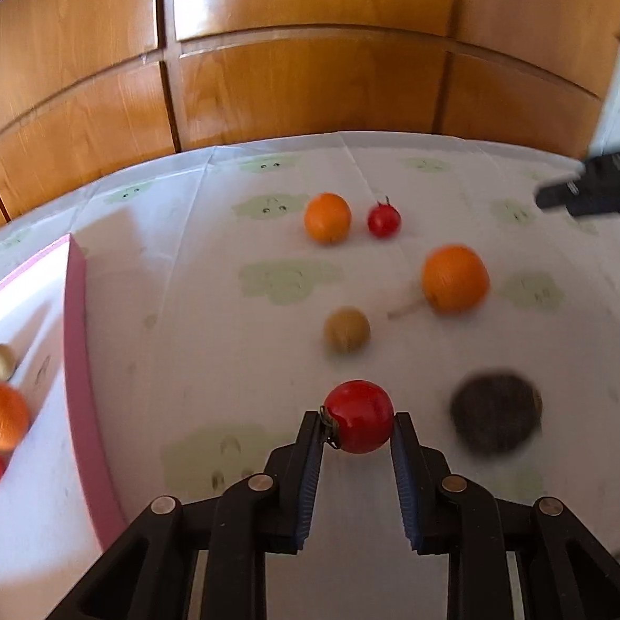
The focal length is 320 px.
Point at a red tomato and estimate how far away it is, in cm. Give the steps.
Position in the image: (358, 409)
Edges: (346, 382), (373, 450)
Apparent size = sqrt((373 - 346)**2 + (450 - 382)**2) = 73 px
True size ~ 2.7 cm
Depth = focal length * true size / apparent size = 320 * 2.7 / 73 = 11.8 cm
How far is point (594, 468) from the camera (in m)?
0.135
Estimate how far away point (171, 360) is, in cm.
16.1
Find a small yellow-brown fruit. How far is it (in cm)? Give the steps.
Position in the image: (347, 326)
Edges: (324, 330), (370, 330)
Apparent size = 370 - 324 = 46 px
True size ~ 2.3 cm
Depth = focal length * true size / apparent size = 320 * 2.3 / 46 = 16.0 cm
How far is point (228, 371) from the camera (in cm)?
16.1
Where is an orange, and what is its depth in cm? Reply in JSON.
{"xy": [455, 278], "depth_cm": 17.5}
